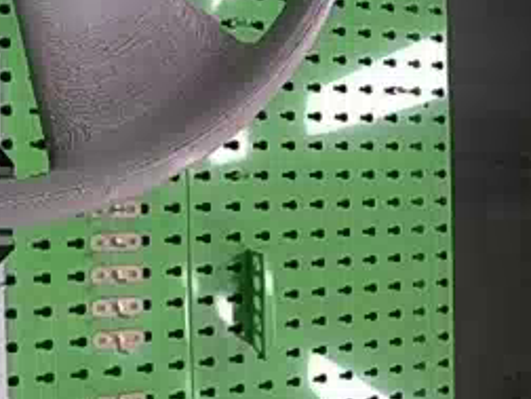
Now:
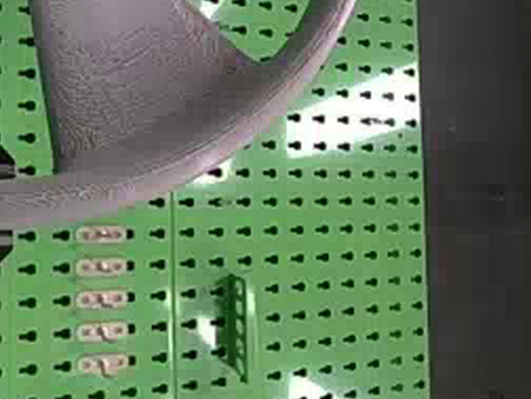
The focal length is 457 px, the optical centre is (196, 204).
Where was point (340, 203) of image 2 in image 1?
[362, 176]
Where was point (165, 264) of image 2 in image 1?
[181, 240]
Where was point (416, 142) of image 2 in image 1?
[443, 112]
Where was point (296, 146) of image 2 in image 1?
[316, 117]
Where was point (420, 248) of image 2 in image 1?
[446, 223]
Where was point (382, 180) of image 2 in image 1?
[407, 152]
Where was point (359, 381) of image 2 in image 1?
[380, 358]
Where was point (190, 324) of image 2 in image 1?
[207, 300]
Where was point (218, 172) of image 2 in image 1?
[234, 144]
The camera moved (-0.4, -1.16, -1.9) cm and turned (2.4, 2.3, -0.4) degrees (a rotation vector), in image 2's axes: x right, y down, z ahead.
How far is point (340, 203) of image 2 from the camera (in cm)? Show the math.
Same point in image 1: (362, 176)
Lens distortion: small
Corrected for the turn = (362, 176) rotated by (-2.4, -2.3, 0.4) degrees = (341, 197)
Disparity in y = 197 - 203 = -6 px, too small to triangulate
Estimated depth ≈ 80.7 cm
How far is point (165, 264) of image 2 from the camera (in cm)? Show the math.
Same point in image 1: (181, 240)
Lens distortion: small
Corrected for the turn = (181, 240) rotated by (-2.4, -2.3, 0.4) degrees = (162, 259)
Disparity in y = 259 - 264 = -5 px, too small to triangulate
Estimated depth ≈ 72.8 cm
